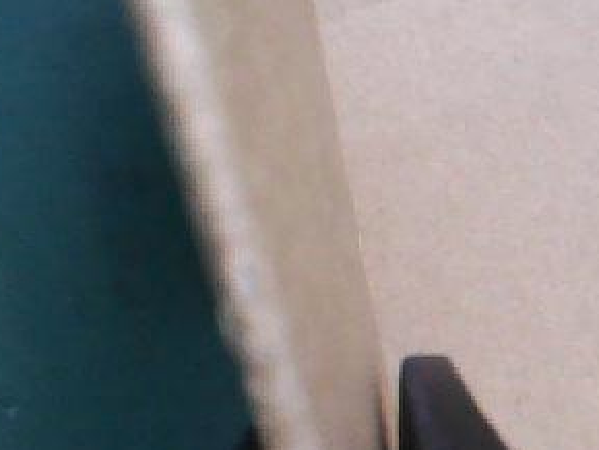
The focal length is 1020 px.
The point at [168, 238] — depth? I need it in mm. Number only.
166
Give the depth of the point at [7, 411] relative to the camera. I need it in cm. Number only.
17.1
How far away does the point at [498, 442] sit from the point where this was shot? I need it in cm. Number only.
9.5
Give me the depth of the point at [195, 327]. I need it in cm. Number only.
17.0
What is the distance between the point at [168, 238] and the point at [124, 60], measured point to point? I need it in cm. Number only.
2.9
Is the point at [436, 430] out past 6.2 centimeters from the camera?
Yes
